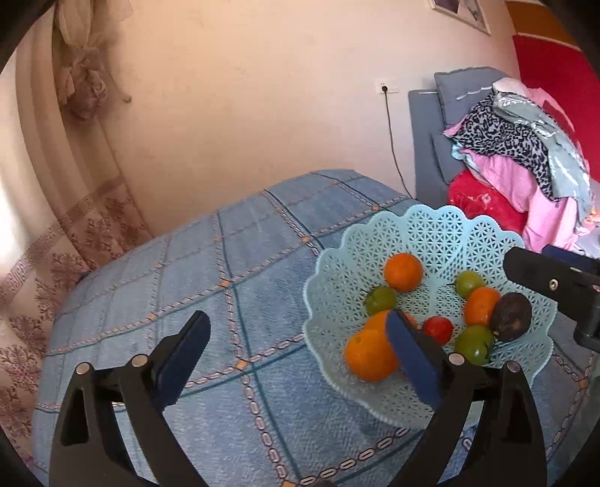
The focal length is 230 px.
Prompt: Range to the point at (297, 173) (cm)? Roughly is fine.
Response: 119cm

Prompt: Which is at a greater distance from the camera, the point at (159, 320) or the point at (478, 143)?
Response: The point at (478, 143)

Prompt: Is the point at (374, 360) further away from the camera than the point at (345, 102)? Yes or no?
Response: No

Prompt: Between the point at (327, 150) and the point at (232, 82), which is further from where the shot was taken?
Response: The point at (327, 150)

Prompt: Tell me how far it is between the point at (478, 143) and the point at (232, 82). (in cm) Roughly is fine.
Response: 133cm

